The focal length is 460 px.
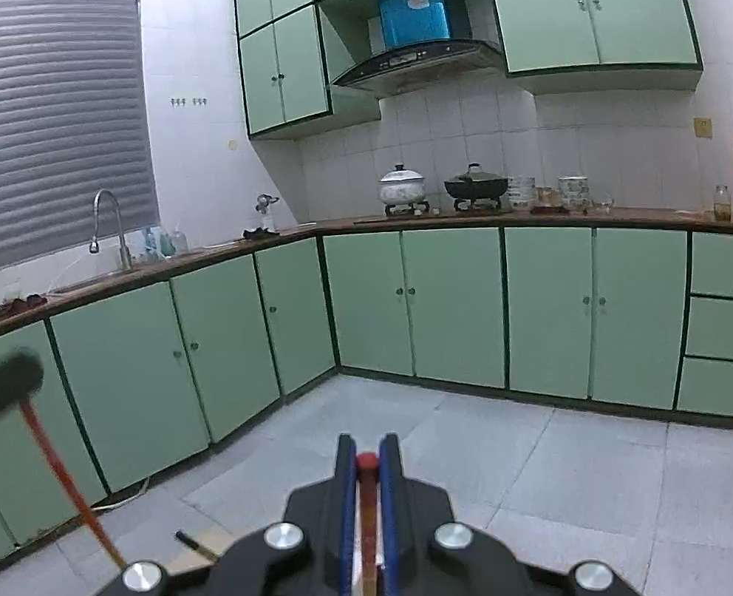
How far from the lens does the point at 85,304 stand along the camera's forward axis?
1.295m

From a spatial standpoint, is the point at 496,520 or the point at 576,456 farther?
the point at 576,456

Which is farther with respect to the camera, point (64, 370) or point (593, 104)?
point (593, 104)

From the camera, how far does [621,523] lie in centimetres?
101.4

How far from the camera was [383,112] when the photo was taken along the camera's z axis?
7.966 ft

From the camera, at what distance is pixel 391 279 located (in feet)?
6.717

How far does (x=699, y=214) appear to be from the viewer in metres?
1.390

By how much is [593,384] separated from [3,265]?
8.098 feet

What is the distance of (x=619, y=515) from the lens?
105.3cm

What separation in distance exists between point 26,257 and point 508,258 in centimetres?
199.9

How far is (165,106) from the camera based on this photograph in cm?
203.6

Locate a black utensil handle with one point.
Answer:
(194, 543)

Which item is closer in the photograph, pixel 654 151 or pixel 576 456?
pixel 576 456

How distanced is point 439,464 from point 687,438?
95.7cm

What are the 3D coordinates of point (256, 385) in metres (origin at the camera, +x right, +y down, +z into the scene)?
(-0.480, 0.375, 1.900)

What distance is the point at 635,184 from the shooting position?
175.7 cm

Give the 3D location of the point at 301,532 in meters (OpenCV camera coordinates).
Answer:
(-0.012, 0.042, 0.074)

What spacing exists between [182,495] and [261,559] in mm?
1663
